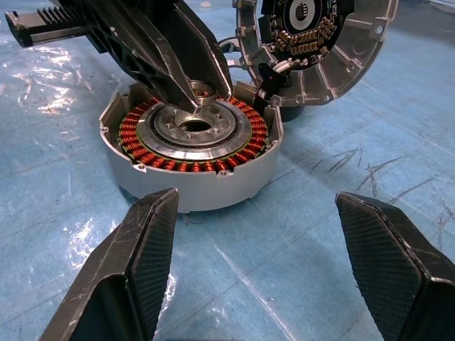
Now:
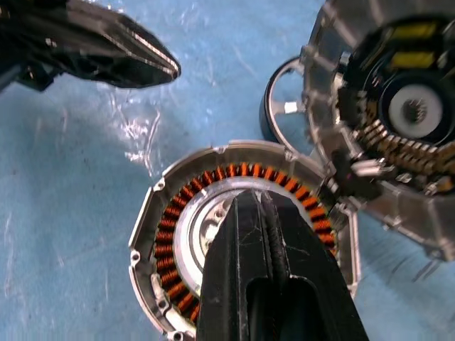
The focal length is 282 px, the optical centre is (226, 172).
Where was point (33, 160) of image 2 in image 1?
out of view
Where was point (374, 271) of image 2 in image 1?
[300, 167]
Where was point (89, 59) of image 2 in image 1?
moved
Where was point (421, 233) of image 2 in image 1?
[317, 93]
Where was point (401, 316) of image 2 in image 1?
[321, 190]
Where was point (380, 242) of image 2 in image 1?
[303, 152]
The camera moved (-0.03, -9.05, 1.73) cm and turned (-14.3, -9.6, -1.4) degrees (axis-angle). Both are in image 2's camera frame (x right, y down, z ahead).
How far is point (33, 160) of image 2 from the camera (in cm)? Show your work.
Match in image 1: out of view, so can't triangulate
Depth ≈ 18.8 cm
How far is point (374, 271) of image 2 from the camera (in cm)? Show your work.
Match in image 1: (300, 167)
Lens distortion: small
Without the rotation = (300, 167) rotated by (14.3, 9.6, 1.4) degrees = (359, 95)
Disparity in y = 95 - 271 = -176 px
Pixels from centre = 95 - 172 = -77 px
Depth = (focal length * move down - pixels from centre * move ahead) / disparity = (282 * (-9.05) - (-77) * 1.73) / (-176) = (-2552.1 - (-133.21)) / (-176) = -2418.89 / (-176) = 13.7 cm
